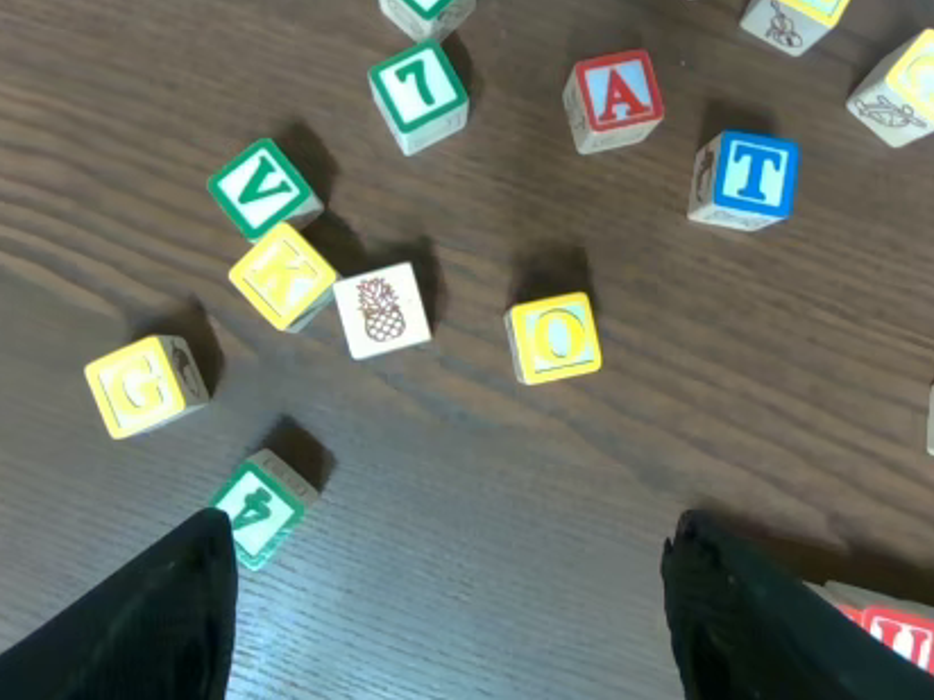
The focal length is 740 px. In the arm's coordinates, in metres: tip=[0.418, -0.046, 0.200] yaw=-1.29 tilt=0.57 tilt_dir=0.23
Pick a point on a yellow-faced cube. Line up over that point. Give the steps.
Yellow-faced cube: at (146, 381)
Going straight down, the gripper lands at: (427, 434)
Offset right in the picture ~ -0.104 m
Offset up in the picture ~ 0.021 m
Picture right, in the arm's axes = (cos(yaw), sin(yaw)) = (cos(-1.29), sin(-1.29)) = (0.277, -0.961)
Picture up, in the arm's axes = (-sin(yaw), cos(yaw)) = (0.961, 0.277)
Move = offset right * picture right + offset up * picture up = -0.104 * (0.277, -0.961) + 0.021 * (0.961, 0.277) = (-0.009, 0.106) m
Goal = tip + move = (0.418, -0.046) + (-0.009, 0.106) = (0.409, 0.060) m
Distance to move = sqrt((-0.009)**2 + 0.106**2) = 0.106 m
Lined up before moving (within 0.02 m)? 0.106 >= 0.02, so no
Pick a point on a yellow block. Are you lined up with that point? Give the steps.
Yellow block: at (282, 277)
Going straight down, the gripper lands at: (427, 434)
Offset right in the picture ~ -0.055 m
Offset up in the picture ~ 0.059 m
Picture right, in the arm's axes = (cos(yaw), sin(yaw)) = (cos(-1.29), sin(-1.29)) = (0.277, -0.961)
Picture up, in the arm's axes = (-sin(yaw), cos(yaw)) = (0.961, 0.277)
Move = offset right * picture right + offset up * picture up = -0.055 * (0.277, -0.961) + 0.059 * (0.961, 0.277) = (0.041, 0.069) m
Goal = tip + move = (0.418, -0.046) + (0.041, 0.069) = (0.459, 0.023) m
Distance to move = sqrt(0.041**2 + 0.069**2) = 0.080 m
Lined up (within 0.02 m)? 0.080 >= 0.02, so no
